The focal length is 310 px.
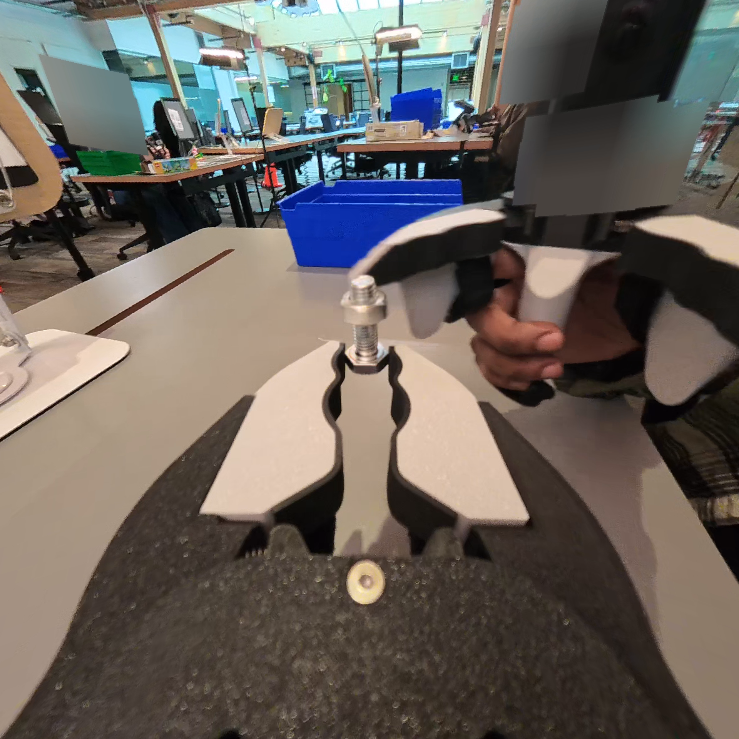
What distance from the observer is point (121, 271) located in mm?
563

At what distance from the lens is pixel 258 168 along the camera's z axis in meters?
4.693

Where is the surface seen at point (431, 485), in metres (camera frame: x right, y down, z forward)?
(0.014, 0.026, 0.069)

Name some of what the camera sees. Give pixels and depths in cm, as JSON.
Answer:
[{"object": "grey table", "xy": [200, 320], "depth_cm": 41.0}, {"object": "hex nut", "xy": [363, 311], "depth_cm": 11.2}, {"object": "steel bolt", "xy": [365, 336], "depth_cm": 12.1}, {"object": "blue bin", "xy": [372, 228], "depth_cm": 47.2}]

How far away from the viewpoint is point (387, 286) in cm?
46.0

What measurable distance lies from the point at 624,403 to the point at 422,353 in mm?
180

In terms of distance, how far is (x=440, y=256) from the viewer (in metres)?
0.137

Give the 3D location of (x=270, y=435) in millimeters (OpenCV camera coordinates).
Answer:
(-26, 17, 80)

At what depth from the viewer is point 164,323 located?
0.408m

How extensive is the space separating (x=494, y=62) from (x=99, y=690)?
6.673 m

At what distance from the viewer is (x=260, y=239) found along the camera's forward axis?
0.686 m

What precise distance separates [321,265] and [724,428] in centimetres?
51.4

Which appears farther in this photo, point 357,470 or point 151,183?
point 151,183

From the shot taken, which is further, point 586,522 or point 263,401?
point 263,401

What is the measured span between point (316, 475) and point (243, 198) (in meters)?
3.716

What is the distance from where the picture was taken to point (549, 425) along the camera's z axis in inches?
9.87

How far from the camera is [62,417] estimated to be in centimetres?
27.8

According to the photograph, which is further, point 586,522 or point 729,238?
point 729,238
